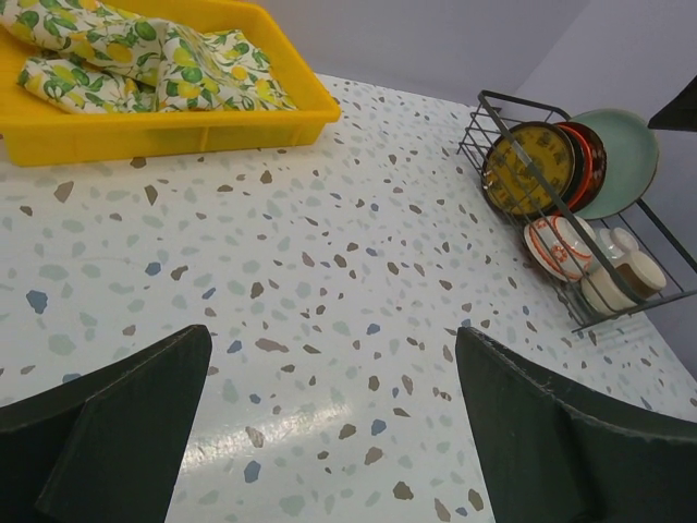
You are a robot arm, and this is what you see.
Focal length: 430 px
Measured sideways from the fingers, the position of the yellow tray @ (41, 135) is 261 millimetres to the left.
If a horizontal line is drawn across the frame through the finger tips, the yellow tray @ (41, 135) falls above it.
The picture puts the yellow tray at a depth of 363 millimetres.
